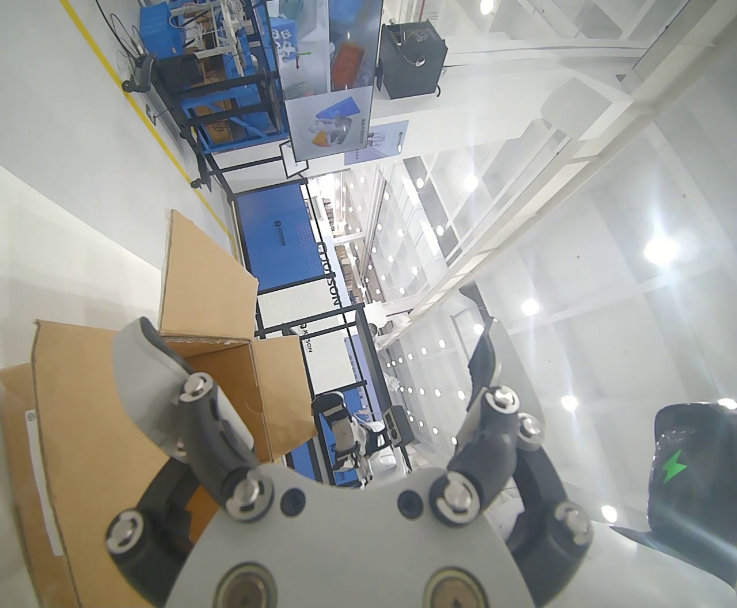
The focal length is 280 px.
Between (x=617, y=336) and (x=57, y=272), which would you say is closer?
(x=57, y=272)

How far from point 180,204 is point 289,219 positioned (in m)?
1.524

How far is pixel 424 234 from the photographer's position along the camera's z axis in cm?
593.3

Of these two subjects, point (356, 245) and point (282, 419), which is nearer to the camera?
point (282, 419)

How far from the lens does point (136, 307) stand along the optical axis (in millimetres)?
447

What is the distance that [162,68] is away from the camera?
1.846m

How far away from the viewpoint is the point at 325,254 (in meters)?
3.298

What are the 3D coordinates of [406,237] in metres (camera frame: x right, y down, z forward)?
(1.219, -1.594, 6.147)

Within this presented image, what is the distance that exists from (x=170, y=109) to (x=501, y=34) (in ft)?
13.118

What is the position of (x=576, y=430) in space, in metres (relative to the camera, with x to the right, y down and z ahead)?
(3.666, 1.986, 4.308)

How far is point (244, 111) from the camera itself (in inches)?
90.44

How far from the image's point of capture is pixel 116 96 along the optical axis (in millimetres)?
1491

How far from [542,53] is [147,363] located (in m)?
5.089

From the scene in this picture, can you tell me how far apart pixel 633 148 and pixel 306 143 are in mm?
4889

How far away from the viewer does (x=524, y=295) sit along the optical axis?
5.017m

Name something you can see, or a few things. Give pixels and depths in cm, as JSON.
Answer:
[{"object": "box", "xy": [217, 278], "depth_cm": 33.9}]

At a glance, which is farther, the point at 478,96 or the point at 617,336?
the point at 617,336

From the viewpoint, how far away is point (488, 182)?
495.2 cm
